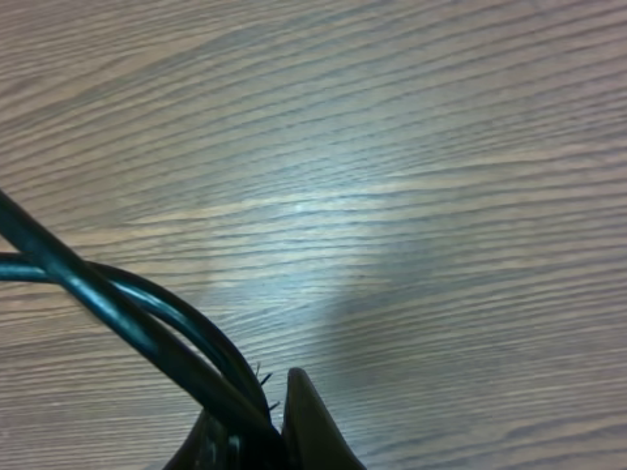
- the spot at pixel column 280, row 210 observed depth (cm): 28
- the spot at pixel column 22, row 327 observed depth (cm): 28
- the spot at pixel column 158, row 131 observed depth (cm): 29
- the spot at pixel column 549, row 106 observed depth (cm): 28
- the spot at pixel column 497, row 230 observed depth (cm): 27
